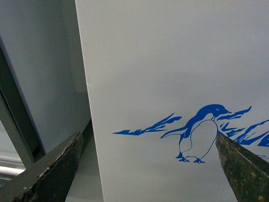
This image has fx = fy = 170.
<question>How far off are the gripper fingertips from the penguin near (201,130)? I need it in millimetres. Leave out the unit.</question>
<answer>192</answer>
